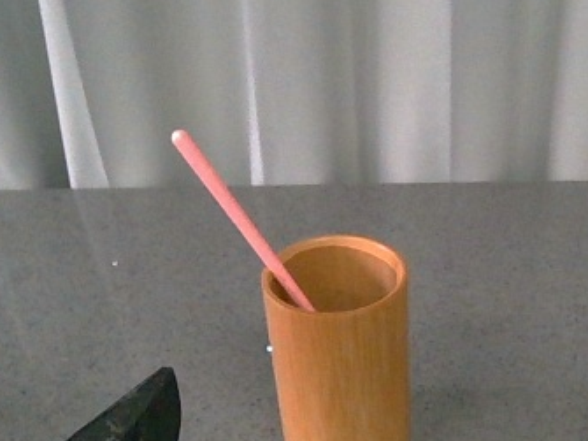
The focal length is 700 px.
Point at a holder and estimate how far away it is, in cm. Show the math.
Pixel: (343, 373)
Endpoints: (273, 363), (408, 358)
Size in the image = sqrt((408 - 273)^2 + (363 - 358)^2) = 135 px
Real size: about 7.4 cm
Depth = focal length * real size / size in the image = 700 * 7.4 / 135 = 38.4 cm
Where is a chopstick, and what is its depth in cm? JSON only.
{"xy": [237, 215], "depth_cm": 35.6}
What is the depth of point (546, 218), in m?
0.697
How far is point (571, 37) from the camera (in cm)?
70.6
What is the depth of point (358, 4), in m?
0.700
